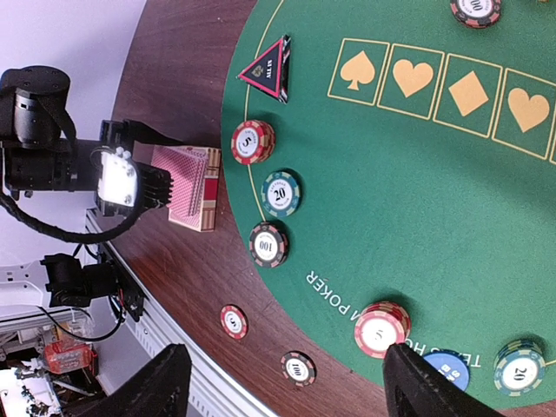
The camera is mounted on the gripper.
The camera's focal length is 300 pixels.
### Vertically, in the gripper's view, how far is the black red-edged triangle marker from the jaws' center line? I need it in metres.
up by 0.097

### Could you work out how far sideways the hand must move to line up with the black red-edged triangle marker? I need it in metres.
left by 0.018

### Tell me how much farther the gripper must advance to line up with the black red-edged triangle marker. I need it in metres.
0.225

